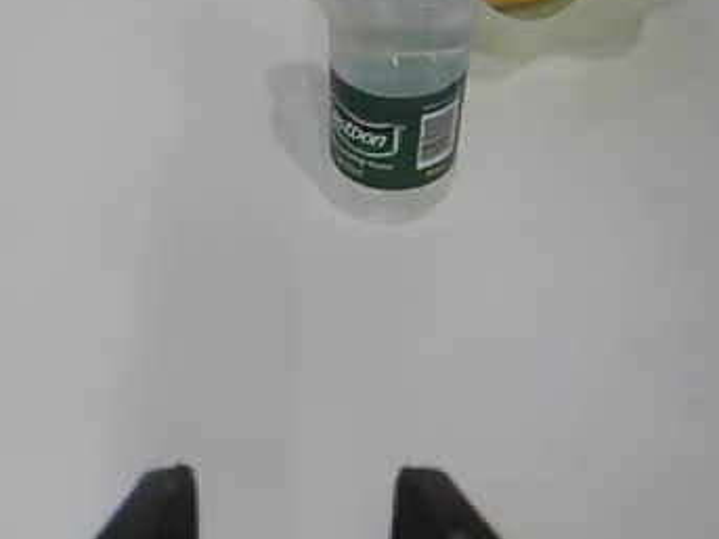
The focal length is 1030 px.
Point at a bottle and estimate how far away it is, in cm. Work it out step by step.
Pixel: (401, 5)
Edges: (330, 18), (474, 18)
Size in pixels = 474 - 330 = 144 px
Actual size ≈ 5.6 cm
Distance from the camera = focal length × actual size / size in pixels = 1030 × 5.6 / 144 = 40.1 cm
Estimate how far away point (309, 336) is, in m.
0.427
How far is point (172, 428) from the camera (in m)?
0.399
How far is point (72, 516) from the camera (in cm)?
37.6
